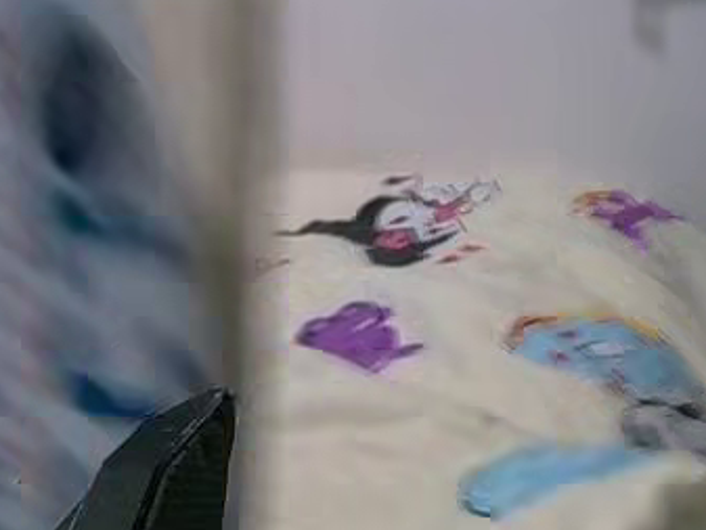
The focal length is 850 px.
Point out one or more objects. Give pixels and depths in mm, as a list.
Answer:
- blanket (589, 338): 693 mm

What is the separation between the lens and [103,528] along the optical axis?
8.0 centimetres

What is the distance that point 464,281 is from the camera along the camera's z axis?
85.1 cm

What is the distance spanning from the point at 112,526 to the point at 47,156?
13.1 centimetres

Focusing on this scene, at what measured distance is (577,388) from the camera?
0.607 m

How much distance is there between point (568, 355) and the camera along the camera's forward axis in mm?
667

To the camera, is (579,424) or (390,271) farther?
(390,271)

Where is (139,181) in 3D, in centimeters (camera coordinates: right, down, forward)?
(-4.6, -1.8, 19.0)

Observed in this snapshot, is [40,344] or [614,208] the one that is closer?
[40,344]

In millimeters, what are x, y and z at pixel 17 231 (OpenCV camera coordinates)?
(-76, -7, 199)

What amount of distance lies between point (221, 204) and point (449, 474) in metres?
0.303

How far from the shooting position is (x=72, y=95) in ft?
0.621

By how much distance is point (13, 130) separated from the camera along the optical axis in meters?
0.195

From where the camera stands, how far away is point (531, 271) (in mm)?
866

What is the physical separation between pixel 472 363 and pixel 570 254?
0.284m

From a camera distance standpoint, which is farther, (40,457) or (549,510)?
(549,510)

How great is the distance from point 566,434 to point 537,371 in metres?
0.104

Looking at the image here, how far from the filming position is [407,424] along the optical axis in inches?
21.29
